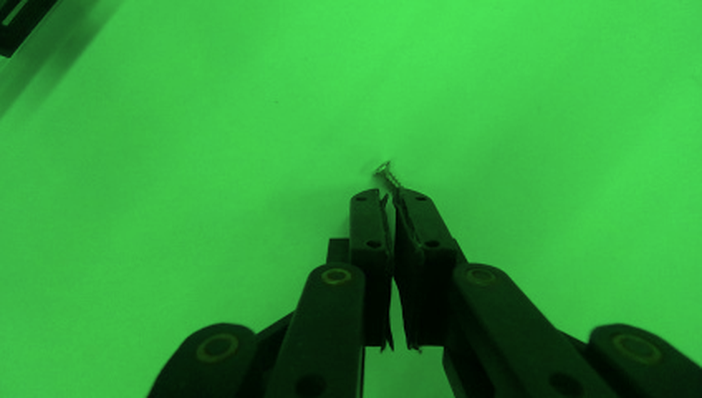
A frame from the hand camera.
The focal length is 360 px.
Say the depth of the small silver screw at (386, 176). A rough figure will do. 11 centimeters
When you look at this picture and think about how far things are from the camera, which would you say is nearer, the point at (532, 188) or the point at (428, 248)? the point at (428, 248)
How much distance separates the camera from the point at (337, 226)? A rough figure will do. 11 centimeters
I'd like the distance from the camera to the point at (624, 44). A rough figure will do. 11 centimeters
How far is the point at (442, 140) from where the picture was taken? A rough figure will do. 11 centimeters
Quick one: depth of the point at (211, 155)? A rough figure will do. 11 centimeters
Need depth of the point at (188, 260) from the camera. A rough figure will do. 11 centimeters
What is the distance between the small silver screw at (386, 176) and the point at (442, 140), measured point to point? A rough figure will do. 2 centimeters
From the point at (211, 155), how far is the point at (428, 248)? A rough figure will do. 7 centimeters
